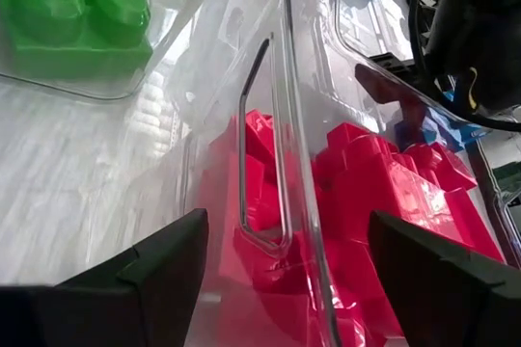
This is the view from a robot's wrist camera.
The left/right gap between the gripper fingers and the green block at x=78, y=39 measures 9.8 cm left.
In tool coordinates, the vertical delta from the gripper's pointing axis to the green block at x=78, y=39 is 6.5 cm up.
Along where the gripper points, the separation between its tips and the green block at x=78, y=39 is 6.5 cm.
